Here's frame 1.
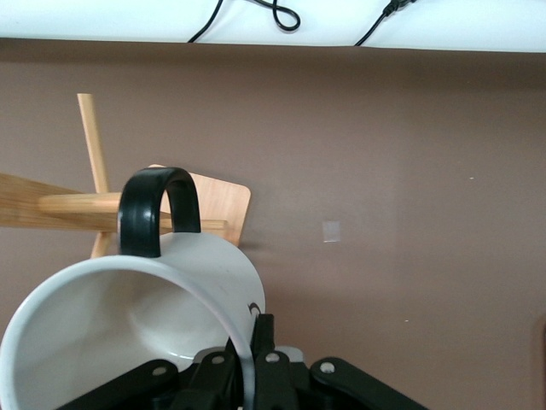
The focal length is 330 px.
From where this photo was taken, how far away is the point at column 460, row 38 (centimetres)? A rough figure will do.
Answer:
51 cm from the camera.
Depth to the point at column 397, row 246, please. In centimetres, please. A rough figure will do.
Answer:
47 cm.
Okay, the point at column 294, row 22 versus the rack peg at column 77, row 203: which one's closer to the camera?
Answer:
The rack peg at column 77, row 203 is closer to the camera.
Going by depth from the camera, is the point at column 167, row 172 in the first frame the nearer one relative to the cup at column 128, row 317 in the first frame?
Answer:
yes
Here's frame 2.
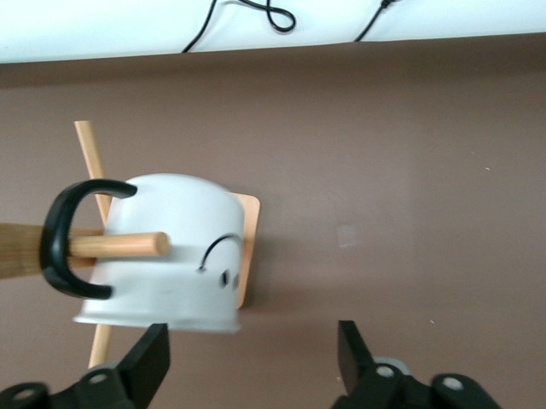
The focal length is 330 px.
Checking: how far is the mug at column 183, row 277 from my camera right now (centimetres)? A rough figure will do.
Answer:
Somewhere near 17 cm.
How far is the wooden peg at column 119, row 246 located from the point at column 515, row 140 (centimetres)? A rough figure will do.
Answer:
About 53 cm, straight-line.
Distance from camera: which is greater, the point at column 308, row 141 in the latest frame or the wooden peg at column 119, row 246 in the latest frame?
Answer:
The point at column 308, row 141 in the latest frame is the farther one.
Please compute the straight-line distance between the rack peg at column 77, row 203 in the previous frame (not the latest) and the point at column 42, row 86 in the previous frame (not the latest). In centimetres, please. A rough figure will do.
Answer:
That's roughly 49 cm.
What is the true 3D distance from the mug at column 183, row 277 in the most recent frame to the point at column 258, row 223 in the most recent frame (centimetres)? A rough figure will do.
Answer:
30 cm or so.
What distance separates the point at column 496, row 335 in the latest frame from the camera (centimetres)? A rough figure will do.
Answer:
Its depth is about 44 cm.
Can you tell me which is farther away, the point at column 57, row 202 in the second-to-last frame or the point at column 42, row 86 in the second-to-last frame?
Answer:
The point at column 42, row 86 in the second-to-last frame is the farther one.
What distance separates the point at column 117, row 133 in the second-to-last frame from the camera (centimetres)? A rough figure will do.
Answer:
Approximately 51 cm.
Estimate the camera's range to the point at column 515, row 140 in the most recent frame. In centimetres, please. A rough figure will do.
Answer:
The camera is 46 cm from the point at column 515, row 140 in the most recent frame.
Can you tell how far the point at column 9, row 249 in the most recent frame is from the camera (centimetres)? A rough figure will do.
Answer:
That's 15 cm.
